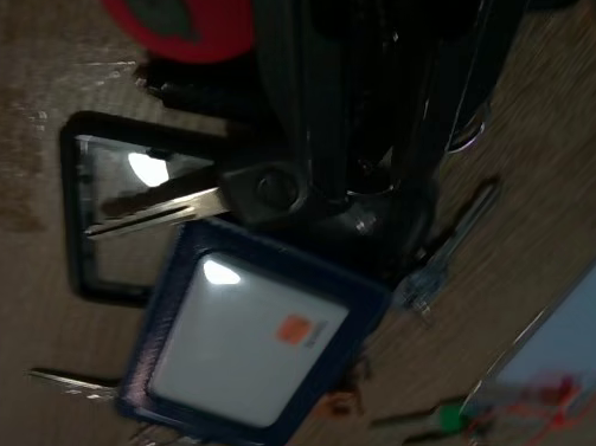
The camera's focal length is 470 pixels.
Taking depth into account, the spot at pixel x=102, y=368 and the spot at pixel x=373, y=209 are 5 in apart.
From the lens, the spot at pixel x=351, y=379 is about 8 in away.
From the viewpoint of this photo, the spot at pixel x=531, y=23 is 4 in away.
The camera sees the spot at pixel x=373, y=209 at a depth of 6 in.
The estimated depth of the spot at pixel x=14, y=356 from the camera is 7 in.
The depth of the spot at pixel x=269, y=68 is 3 in.
